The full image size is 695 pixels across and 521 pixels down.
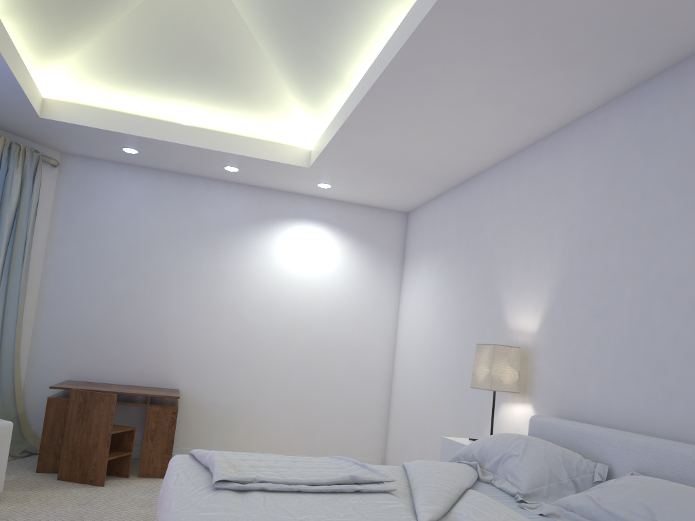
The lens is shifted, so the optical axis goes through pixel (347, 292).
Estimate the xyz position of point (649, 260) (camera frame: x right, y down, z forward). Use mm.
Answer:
(1390, -150, 2762)

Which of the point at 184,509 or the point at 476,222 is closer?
the point at 184,509

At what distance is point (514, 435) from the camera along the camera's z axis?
2.94 m

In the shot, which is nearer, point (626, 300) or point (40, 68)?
point (626, 300)

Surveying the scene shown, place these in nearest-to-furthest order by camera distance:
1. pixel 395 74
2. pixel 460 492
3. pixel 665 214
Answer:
pixel 460 492
pixel 665 214
pixel 395 74

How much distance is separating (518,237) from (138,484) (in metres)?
3.08

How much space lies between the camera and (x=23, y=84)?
3.84 metres

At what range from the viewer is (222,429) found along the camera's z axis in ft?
17.4

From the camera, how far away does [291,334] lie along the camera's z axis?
5.54 m

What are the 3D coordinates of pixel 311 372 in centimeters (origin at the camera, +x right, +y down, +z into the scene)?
(-34, 73, 556)

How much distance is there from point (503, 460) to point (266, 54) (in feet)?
10.4

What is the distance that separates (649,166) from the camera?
2838mm

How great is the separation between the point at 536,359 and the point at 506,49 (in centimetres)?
173

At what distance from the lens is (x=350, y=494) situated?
6.98 ft

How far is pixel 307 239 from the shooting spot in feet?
18.5

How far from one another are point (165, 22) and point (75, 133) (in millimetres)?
1161

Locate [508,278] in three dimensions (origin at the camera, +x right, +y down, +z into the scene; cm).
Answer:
(106, -9, 395)

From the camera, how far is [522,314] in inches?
147

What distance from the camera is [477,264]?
4.39 meters

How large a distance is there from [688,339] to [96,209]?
14.9 ft

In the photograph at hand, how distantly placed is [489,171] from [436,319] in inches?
50.2

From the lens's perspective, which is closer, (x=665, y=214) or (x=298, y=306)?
(x=665, y=214)

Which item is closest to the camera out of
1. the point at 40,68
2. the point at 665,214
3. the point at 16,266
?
the point at 665,214
